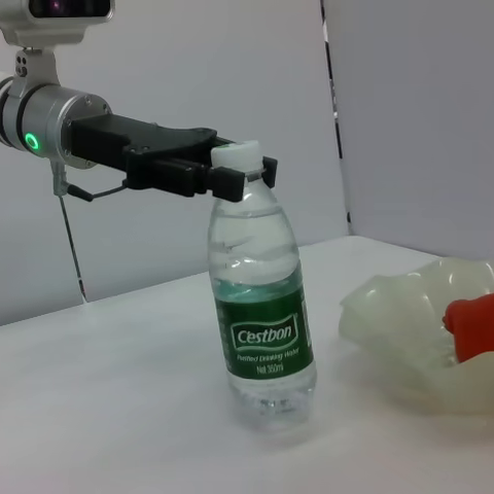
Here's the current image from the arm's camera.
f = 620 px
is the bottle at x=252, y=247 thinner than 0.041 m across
no
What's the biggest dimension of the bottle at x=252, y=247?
My estimate is 8.0 in.
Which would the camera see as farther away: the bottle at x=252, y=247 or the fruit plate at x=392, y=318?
The fruit plate is deeper.
